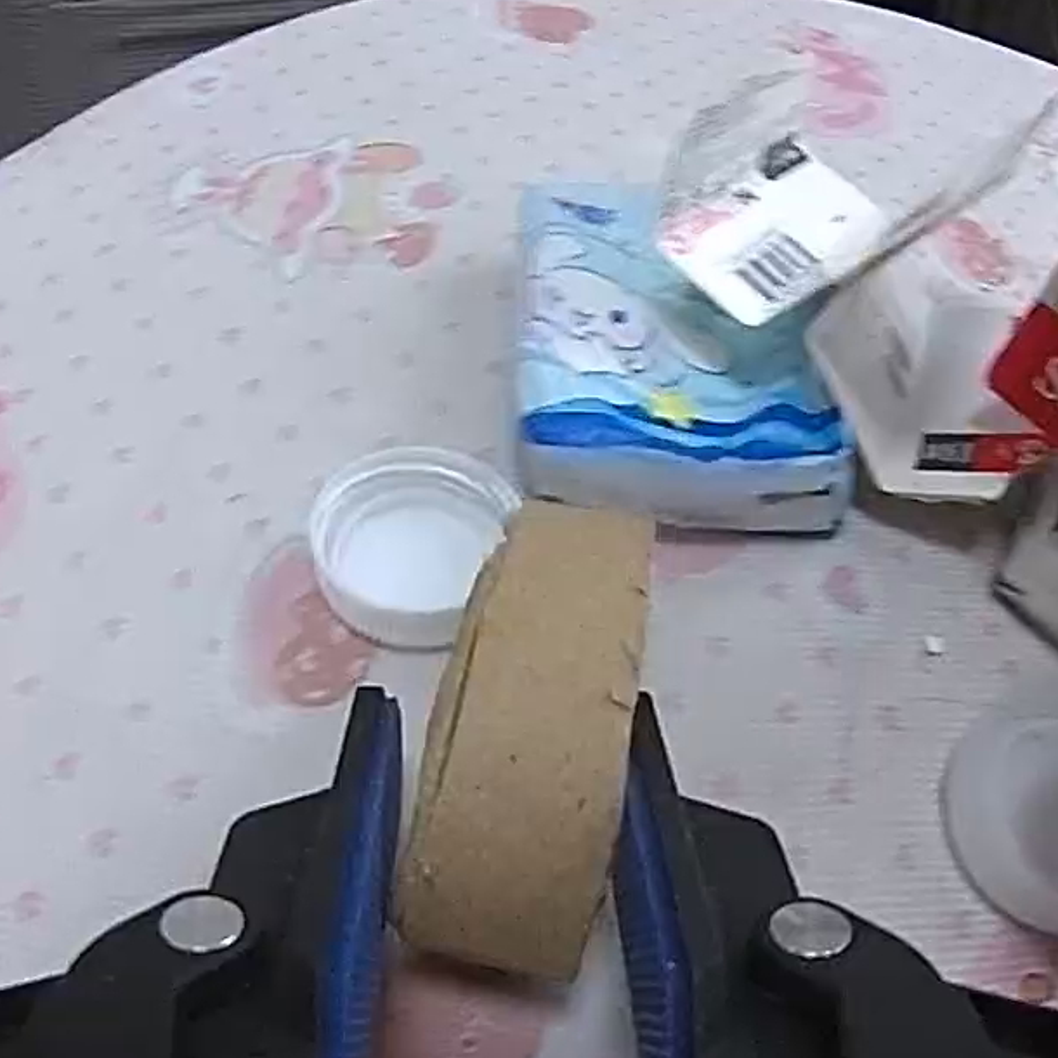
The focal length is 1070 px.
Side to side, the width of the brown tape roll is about 0.8 inches.
